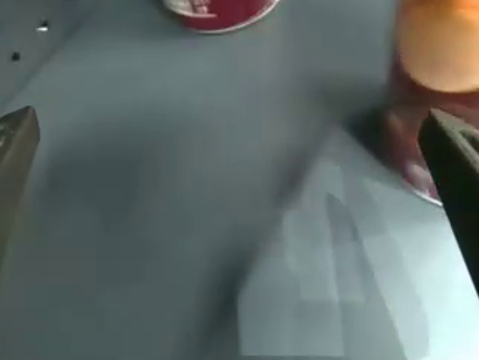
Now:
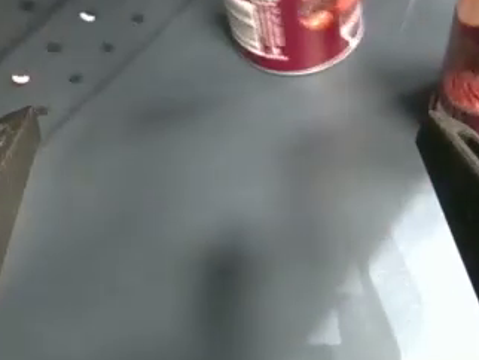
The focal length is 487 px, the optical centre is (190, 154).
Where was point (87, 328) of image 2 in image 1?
[44, 286]
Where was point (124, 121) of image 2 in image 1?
[67, 93]
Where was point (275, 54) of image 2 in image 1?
[203, 12]
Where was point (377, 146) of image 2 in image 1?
[304, 87]
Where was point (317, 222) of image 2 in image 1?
[254, 161]
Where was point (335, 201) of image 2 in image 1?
[269, 140]
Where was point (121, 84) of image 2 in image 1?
[62, 59]
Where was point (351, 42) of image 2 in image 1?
out of view
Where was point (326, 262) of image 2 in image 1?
[265, 195]
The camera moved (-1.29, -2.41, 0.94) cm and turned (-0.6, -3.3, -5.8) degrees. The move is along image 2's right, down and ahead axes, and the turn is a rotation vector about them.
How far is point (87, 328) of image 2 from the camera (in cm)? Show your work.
Match in image 1: (44, 286)
Lens distortion: small
With the camera's turn undone = (44, 286) rotated by (0.6, 3.3, 5.8) degrees = (62, 265)
Parallax in y = 265 - 328 = -63 px
Pixels from centre = 265 - 154 = 111 px
Depth = (focal length * move down - pixels from centre * move ahead) / parallax = (487 * (-2.41) - 111 * 0.94) / (-63) = (-1173.67 - 104.34) / (-63) = -1278.01 / (-63) = 20.3 cm
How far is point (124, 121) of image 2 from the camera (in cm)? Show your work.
Match in image 1: (67, 93)
Lens distortion: small
With the camera's turn undone = (67, 93) rotated by (0.6, 3.3, 5.8) degrees = (103, 78)
Parallax in y = 78 - 121 = -43 px
Pixels from centre = 78 - 154 = -76 px
Depth = (focal length * move down - pixels from centre * move ahead) / parallax = (487 * (-2.41) - (-76) * 0.94) / (-43) = (-1173.67 - (-71.44)) / (-43) = -1102.23 / (-43) = 25.6 cm
